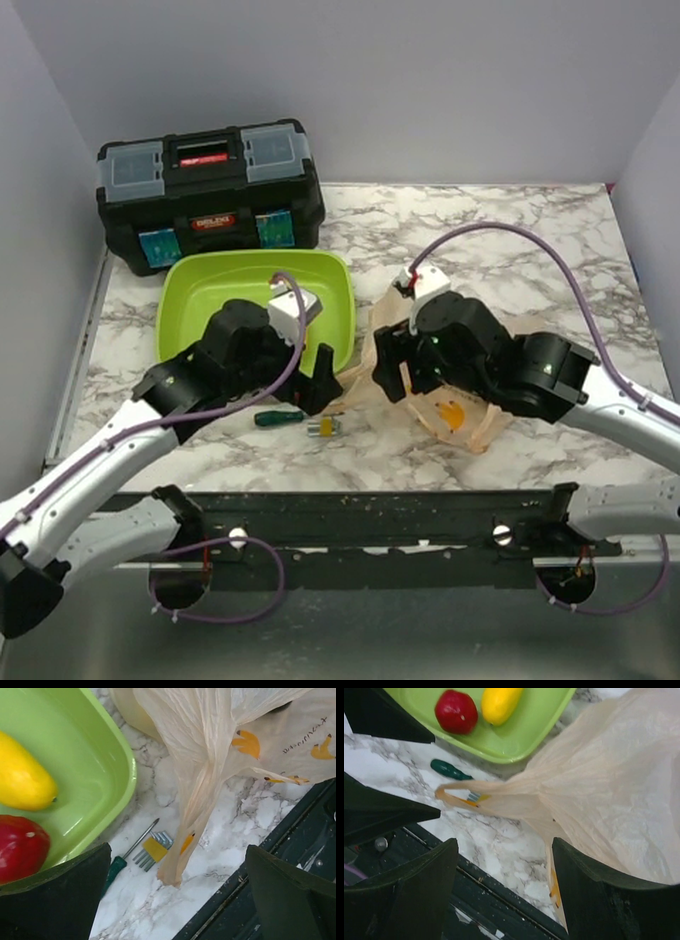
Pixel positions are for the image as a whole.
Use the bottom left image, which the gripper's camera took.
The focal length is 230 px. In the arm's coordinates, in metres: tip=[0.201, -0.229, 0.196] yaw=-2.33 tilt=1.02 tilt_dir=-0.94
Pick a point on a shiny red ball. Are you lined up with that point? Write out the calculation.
Shiny red ball: at (17, 848)
Spot straight below the gripper: (146, 850)
Gap right in the image ≈ -0.130 m
Gap up in the image ≈ 0.002 m
Image right, in the arm's axes = (cos(yaw), sin(yaw)) = (cos(-2.33), sin(-2.33)) = (-0.688, -0.725)
Image up, in the arm's axes = (-sin(yaw), cos(yaw)) = (0.725, -0.688)
Move = gap right * image right + gap up * image up = -0.130 * (-0.688, -0.725) + 0.002 * (0.725, -0.688) = (0.091, 0.093) m
Goal = tip + move = (0.201, -0.229) + (0.091, 0.093) = (0.292, -0.136) m
Distance to move = sqrt(0.091^2 + 0.093^2) = 0.130 m
Lined up (within 0.02 m)? 0.130 >= 0.02, so no
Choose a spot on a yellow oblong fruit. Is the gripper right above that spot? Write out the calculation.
Yellow oblong fruit: at (20, 779)
Spot straight below the gripper: (146, 850)
Gap right in the image ≈ -0.137 m
Gap up in the image ≈ 0.072 m
Image right, in the arm's axes = (cos(yaw), sin(yaw)) = (cos(-2.33), sin(-2.33)) = (-0.688, -0.725)
Image up, in the arm's axes = (-sin(yaw), cos(yaw)) = (0.725, -0.688)
Move = gap right * image right + gap up * image up = -0.137 * (-0.688, -0.725) + 0.072 * (0.725, -0.688) = (0.146, 0.050) m
Goal = tip + move = (0.201, -0.229) + (0.146, 0.050) = (0.347, -0.179) m
Distance to move = sqrt(0.146^2 + 0.050^2) = 0.154 m
Lined up (within 0.02 m)? 0.154 >= 0.02, so no
